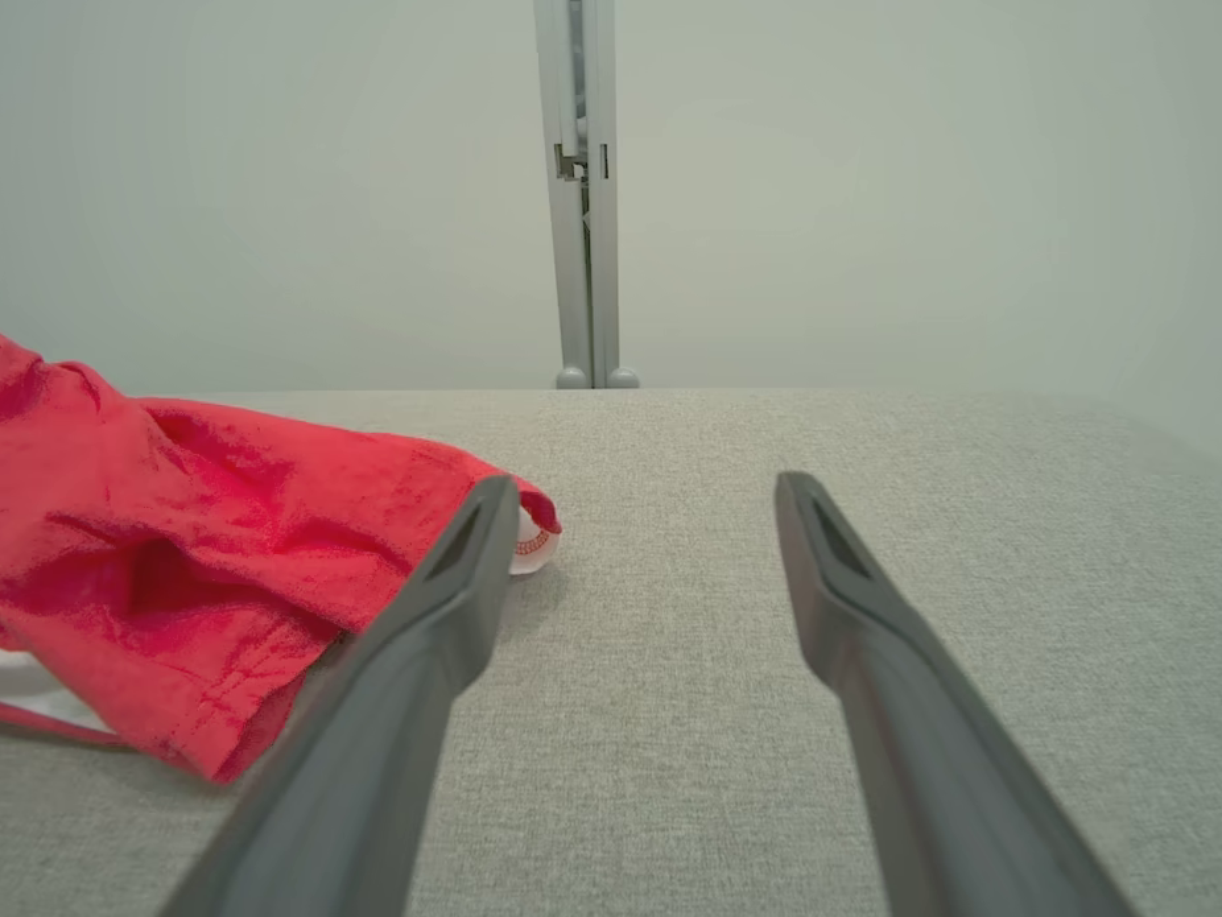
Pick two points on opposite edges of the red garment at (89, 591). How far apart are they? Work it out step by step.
Actual size ≈ 12.3 cm
Endpoints: (52, 730), (141, 399)
Apparent size = √((141 - 52)² + (730 - 399)²) = 343 px
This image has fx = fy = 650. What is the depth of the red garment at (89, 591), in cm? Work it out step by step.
Depth = focal length × actual size / apparent size = 650 × 12.3 / 343 = 23.3 cm
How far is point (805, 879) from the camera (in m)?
0.188
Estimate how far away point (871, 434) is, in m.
0.407
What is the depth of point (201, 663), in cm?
21.8
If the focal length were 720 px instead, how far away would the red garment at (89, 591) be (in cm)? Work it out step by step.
Depth = focal length × actual size / apparent size = 720 × 12.3 / 343 = 25.8 cm
